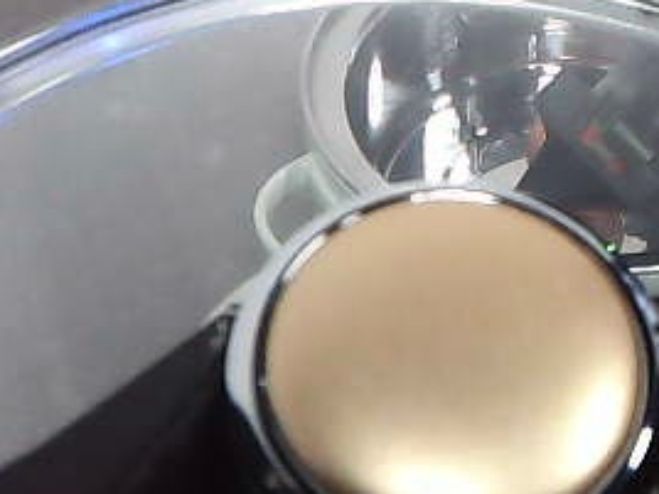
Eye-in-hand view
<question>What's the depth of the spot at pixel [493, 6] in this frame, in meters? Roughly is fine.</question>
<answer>0.19 meters.</answer>
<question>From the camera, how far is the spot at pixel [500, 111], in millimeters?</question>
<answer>195 millimeters.</answer>
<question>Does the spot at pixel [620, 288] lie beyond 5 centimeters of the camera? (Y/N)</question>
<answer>Y.</answer>
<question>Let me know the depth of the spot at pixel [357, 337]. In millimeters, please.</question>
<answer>107 millimeters.</answer>
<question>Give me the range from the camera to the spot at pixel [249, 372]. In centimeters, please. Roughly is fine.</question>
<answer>11 centimeters.</answer>
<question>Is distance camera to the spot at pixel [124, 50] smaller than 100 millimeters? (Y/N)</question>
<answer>N.</answer>
